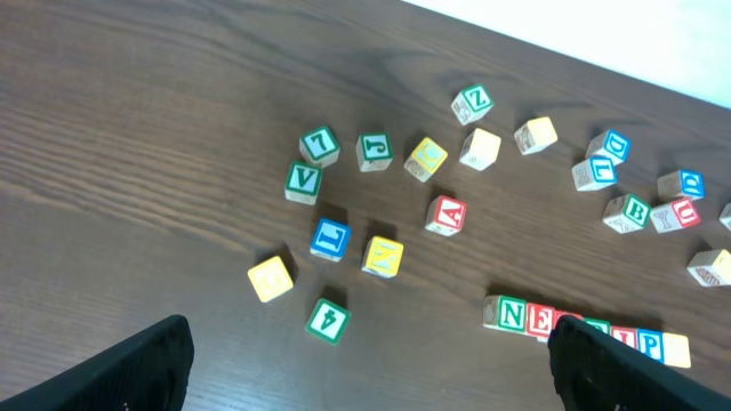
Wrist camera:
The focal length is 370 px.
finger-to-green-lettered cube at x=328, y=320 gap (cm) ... 23.7
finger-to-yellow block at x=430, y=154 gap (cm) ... 30.4
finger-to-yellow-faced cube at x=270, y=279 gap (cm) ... 24.3
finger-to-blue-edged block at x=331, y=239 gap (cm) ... 24.7
